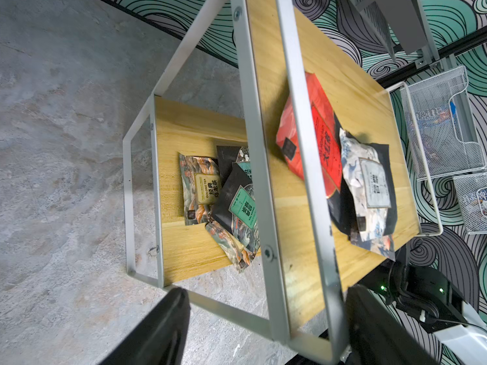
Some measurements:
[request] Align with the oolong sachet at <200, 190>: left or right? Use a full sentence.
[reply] Measured against the claw, the oolong sachet at <200, 190> lies left.
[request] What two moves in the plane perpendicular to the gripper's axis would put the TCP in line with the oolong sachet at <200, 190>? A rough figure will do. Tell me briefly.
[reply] Move 8 cm to the left and 5 cm down.
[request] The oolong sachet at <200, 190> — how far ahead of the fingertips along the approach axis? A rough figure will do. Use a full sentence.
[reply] The oolong sachet at <200, 190> lies ahead of the gripper tips, along the gripper axis, by 16 cm.
